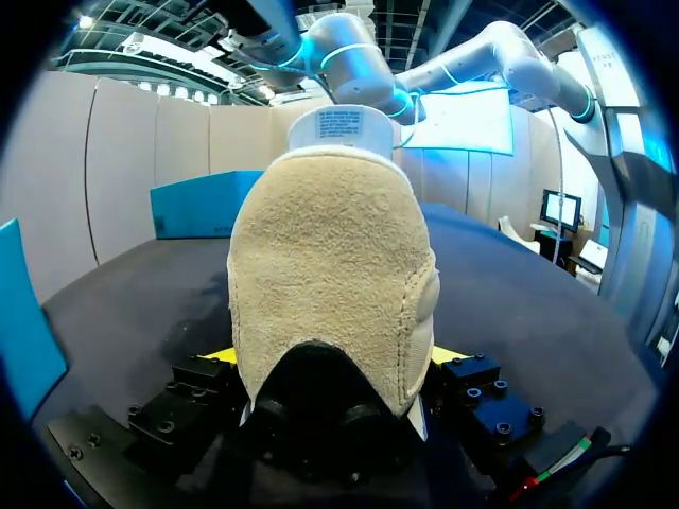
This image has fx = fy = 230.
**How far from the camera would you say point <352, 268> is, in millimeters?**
62 millimeters

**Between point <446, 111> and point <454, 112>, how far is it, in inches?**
3.1 inches

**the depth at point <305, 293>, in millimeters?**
61 millimeters

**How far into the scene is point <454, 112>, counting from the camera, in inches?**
55.4 inches

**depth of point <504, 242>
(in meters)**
0.409 meters

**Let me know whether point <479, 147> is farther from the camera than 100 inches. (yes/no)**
No

